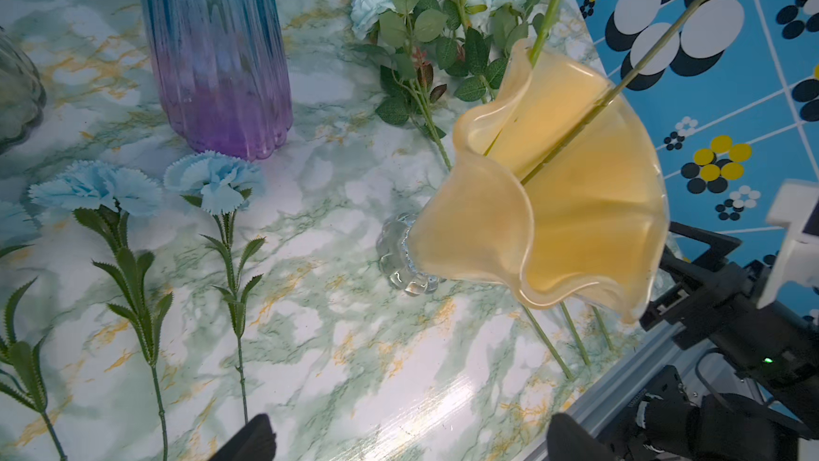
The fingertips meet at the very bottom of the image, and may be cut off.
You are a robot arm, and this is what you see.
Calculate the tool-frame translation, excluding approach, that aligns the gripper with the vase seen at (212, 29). 129 mm to the left and 116 mm up
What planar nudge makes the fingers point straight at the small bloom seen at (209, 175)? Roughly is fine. 157 mm to the left and 25 mm up
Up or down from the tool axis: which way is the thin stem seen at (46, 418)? down
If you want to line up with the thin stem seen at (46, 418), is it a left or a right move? left
